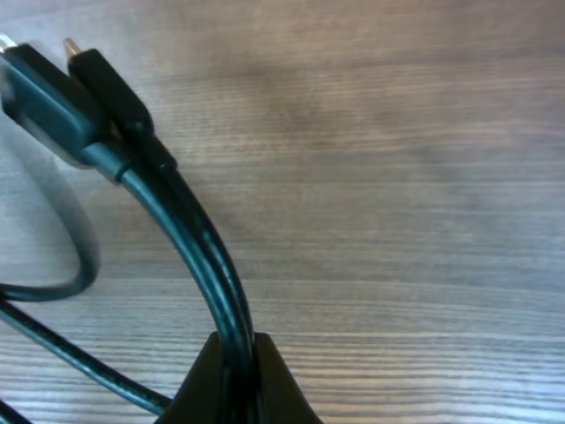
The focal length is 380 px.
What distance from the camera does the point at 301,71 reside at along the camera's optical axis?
246 millimetres

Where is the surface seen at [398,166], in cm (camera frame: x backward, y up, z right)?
(-24.8, 2.8, 7.2)

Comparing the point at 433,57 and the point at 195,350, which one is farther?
the point at 195,350

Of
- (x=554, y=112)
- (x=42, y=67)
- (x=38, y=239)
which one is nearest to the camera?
(x=42, y=67)

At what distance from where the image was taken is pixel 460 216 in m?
0.248

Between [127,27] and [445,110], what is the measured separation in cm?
21.4

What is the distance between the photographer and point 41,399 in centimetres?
27.4

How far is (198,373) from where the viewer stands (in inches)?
2.72

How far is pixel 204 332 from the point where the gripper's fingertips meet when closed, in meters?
0.181

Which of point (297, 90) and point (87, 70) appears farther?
point (297, 90)

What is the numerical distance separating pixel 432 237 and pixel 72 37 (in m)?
0.277

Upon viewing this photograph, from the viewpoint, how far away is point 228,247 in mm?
257

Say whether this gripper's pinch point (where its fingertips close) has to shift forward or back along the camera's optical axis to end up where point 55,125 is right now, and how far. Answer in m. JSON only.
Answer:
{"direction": "back", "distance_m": 0.023}

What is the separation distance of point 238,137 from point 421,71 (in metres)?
0.120

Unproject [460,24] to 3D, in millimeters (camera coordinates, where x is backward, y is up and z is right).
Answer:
(-240, 113, 106)

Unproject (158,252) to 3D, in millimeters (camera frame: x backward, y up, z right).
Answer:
(-260, -28, -87)

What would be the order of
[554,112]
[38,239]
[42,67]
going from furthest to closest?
[38,239]
[554,112]
[42,67]

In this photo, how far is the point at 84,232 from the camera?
0.262 m

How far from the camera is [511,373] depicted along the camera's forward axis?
0.830ft

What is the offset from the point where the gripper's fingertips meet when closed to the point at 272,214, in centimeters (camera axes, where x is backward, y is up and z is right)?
(-15.9, 3.3, 0.3)

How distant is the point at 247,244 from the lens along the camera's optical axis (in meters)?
0.256

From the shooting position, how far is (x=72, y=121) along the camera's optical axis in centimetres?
6.9

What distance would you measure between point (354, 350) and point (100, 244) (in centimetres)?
19.0

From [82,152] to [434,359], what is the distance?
252 millimetres

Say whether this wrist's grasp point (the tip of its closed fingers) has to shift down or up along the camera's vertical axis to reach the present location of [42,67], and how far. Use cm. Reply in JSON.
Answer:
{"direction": "up", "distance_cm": 6.3}

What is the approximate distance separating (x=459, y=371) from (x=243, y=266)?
153 millimetres

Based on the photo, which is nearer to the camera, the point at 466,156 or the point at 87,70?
the point at 87,70
